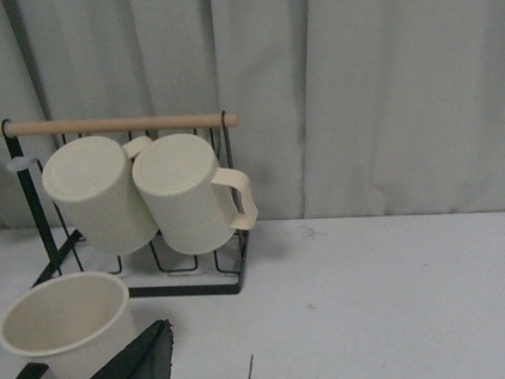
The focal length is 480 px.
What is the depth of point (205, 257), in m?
0.55
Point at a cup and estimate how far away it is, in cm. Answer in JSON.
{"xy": [181, 181], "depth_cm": 41.2}
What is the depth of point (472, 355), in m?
0.44
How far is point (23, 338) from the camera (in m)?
0.36
